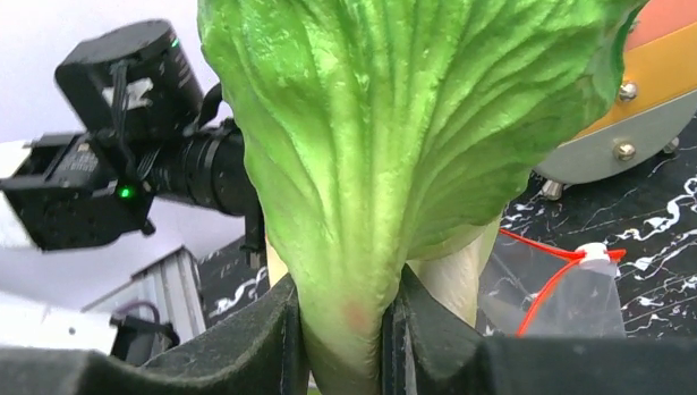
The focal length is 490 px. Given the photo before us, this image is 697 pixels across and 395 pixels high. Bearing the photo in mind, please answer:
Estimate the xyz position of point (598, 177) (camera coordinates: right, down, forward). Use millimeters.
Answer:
(298, -24, 568)

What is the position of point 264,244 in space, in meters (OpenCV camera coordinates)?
(-0.048, 0.027, 0.286)

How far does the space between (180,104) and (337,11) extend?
0.238 metres

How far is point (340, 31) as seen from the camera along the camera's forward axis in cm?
8.2

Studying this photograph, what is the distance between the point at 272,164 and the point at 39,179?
28.9 cm

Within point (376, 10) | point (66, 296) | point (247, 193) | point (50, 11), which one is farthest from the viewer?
point (66, 296)

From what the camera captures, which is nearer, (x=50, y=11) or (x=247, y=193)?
(x=247, y=193)

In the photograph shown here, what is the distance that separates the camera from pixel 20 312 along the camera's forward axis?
1.429 feet

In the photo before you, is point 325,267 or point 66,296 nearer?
point 325,267

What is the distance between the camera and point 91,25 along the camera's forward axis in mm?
605

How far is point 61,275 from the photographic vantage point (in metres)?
0.758

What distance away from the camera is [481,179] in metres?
0.103

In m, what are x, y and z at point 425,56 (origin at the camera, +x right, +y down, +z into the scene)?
(0.013, -0.024, 0.083)

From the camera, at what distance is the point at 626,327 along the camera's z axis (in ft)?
1.483

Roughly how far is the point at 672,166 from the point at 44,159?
2.104 ft

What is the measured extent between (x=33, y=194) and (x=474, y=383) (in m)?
0.348

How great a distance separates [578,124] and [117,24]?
63.7 cm

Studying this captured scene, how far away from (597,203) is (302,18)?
57.9 cm

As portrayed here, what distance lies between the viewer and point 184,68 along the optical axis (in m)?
0.295

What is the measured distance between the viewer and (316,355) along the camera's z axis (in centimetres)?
11.5

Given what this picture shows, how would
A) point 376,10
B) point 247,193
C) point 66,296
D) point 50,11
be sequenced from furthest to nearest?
point 66,296 > point 50,11 > point 247,193 > point 376,10

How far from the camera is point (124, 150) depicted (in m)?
0.313

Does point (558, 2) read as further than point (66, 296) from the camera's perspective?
No
